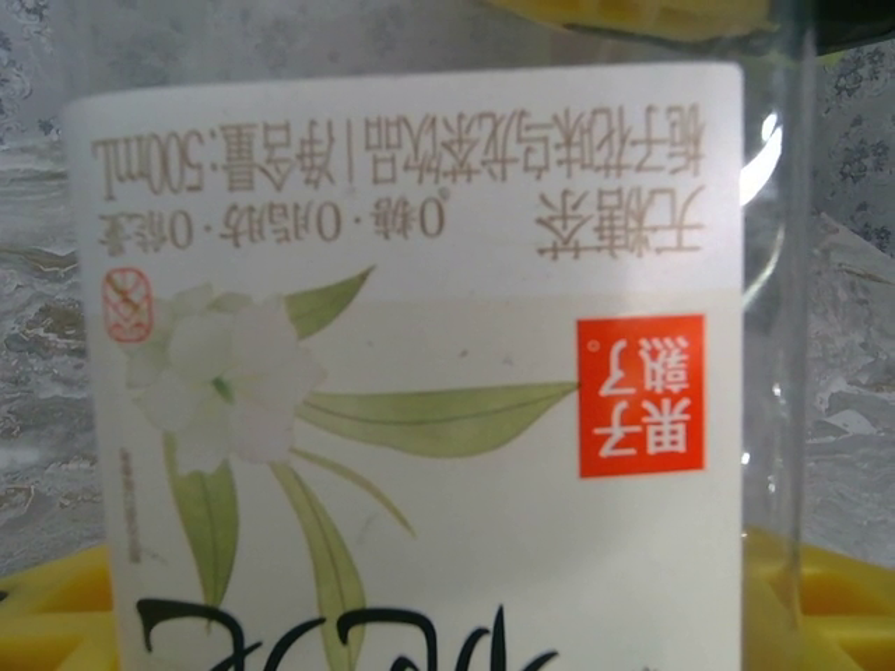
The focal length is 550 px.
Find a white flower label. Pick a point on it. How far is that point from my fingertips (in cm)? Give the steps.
Where the fingertips would meet: at (462, 542), depth ≈ 9.3 cm
White flower label: at (420, 350), depth ≈ 4.9 cm
Forward = object depth - fingertip depth = 4.9 - 9.3 = -4.4 cm
Right of the fingertips ≈ -0.4 cm
Down from the fingertips ≈ -3.4 cm
Straight-line distance = √(forward² + right² + down²) = √((-4.4)² + (-0.4)² + (-3.4)²) = 5.6 cm
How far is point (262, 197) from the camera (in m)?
0.05
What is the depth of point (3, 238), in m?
0.34
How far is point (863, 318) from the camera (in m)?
0.45
